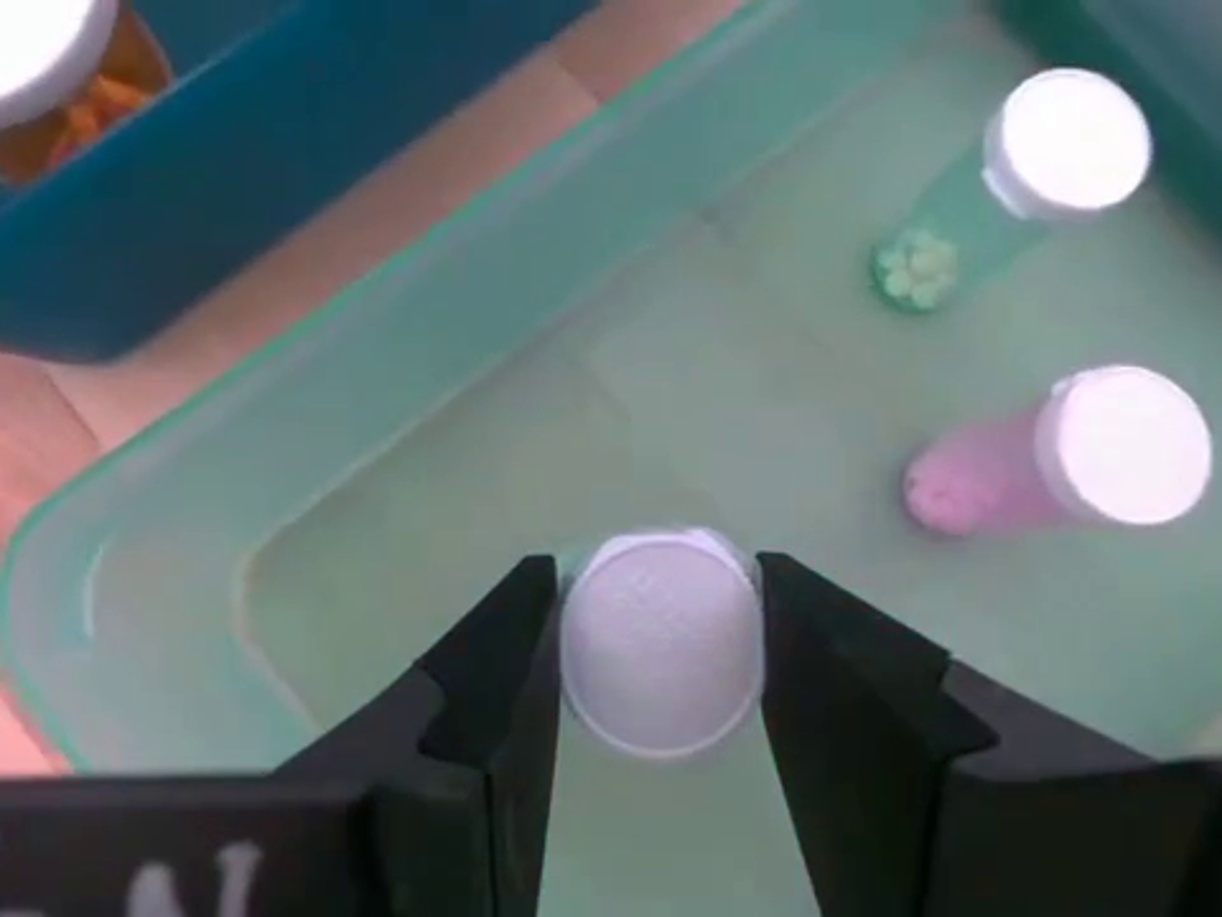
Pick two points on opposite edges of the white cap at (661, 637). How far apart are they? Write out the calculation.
Actual span ~ 2.5 cm
Edges: (661, 531), (661, 757)
Span in pixels = 757 - 531 = 226 px
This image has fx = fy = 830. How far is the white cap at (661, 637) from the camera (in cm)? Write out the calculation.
Distance = focal length * actual span / span in pixels = 830 * 2.5 / 226 = 9.2 cm
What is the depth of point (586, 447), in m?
0.180
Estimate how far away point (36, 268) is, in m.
0.134
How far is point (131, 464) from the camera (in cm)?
11.7
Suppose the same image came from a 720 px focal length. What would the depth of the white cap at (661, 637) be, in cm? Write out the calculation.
Distance = focal length * actual span / span in pixels = 720 * 2.5 / 226 = 8.0 cm
